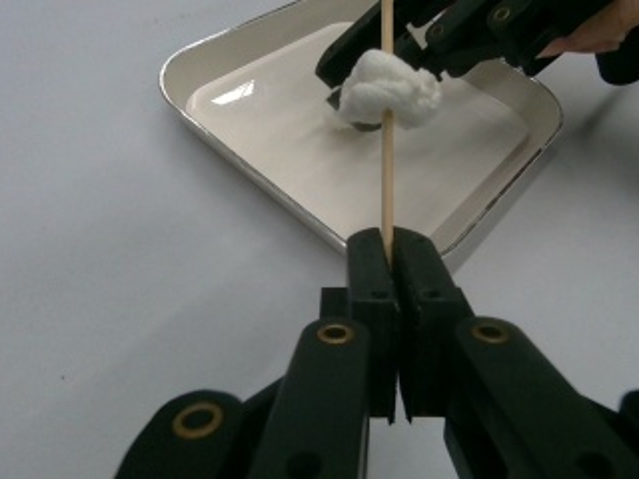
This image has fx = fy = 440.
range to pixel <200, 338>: 145 millimeters
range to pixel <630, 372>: 151 millimeters
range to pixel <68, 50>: 222 millimeters
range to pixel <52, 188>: 173 millimeters
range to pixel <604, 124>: 234 millimeters
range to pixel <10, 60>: 213 millimeters
